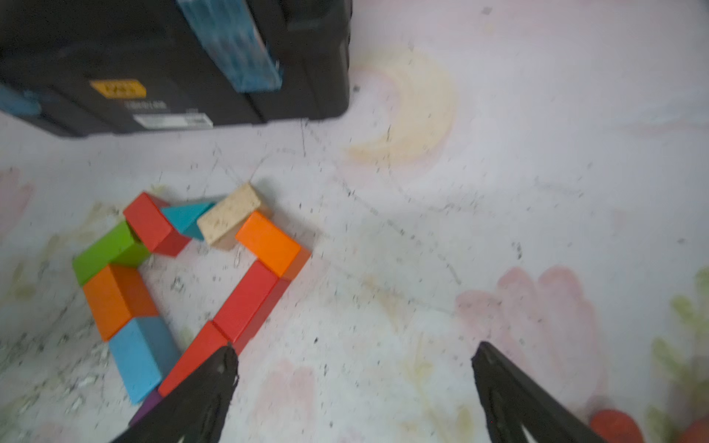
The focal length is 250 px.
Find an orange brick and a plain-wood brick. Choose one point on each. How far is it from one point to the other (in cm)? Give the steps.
Orange brick: at (268, 244), depth ≈ 22.0 cm
Plain-wood brick: at (229, 216), depth ≈ 23.3 cm
Gap across the image ≈ 4.7 cm
Depth gap = 23.3 - 22.0 = 1.3 cm
Distance = √(gap across the image² + depth gap²) = √(4.7² + 1.3²) = 4.9 cm
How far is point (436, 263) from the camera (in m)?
0.224
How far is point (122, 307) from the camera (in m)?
0.220
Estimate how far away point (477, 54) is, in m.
0.288
